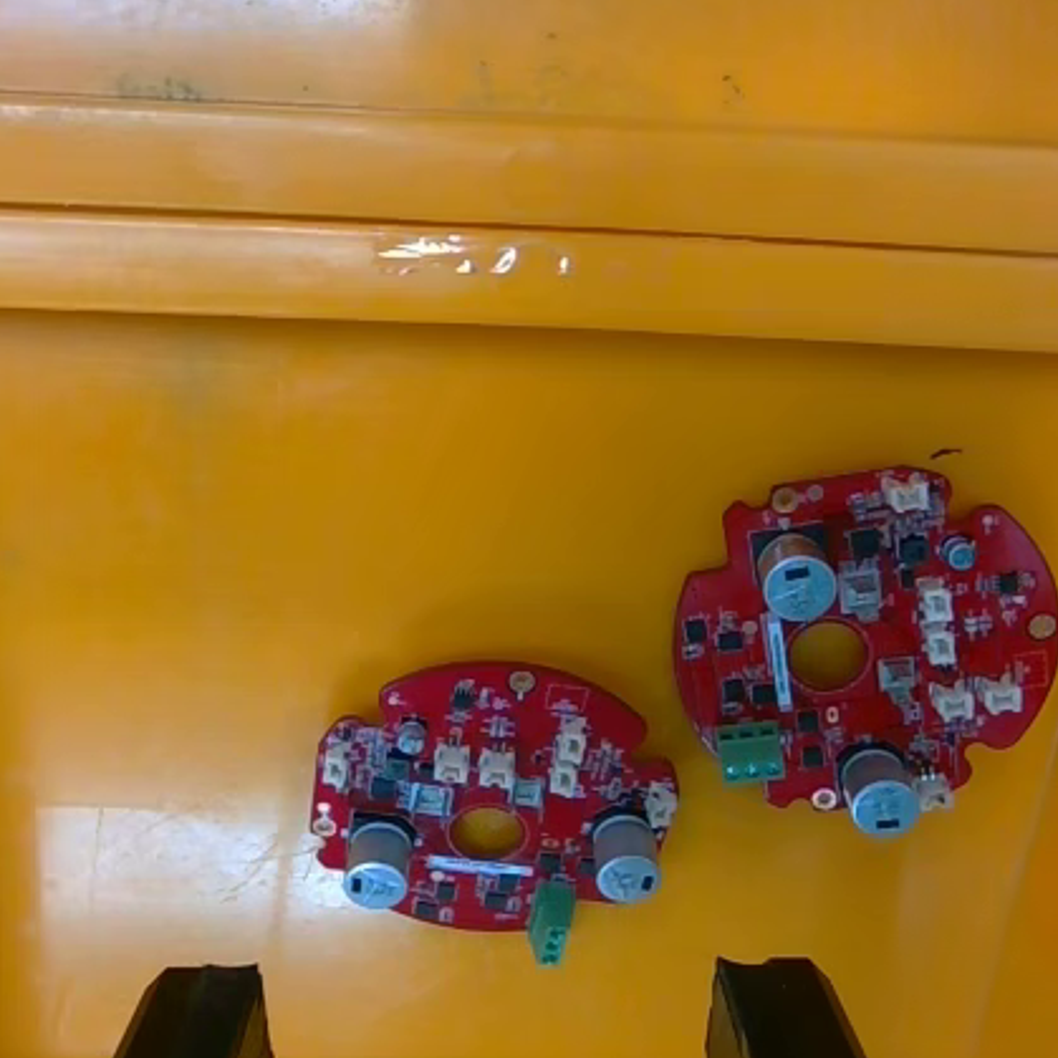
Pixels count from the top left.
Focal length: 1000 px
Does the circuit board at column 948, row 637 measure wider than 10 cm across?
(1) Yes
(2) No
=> (2)
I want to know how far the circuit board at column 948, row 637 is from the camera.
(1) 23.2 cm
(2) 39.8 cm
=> (1)
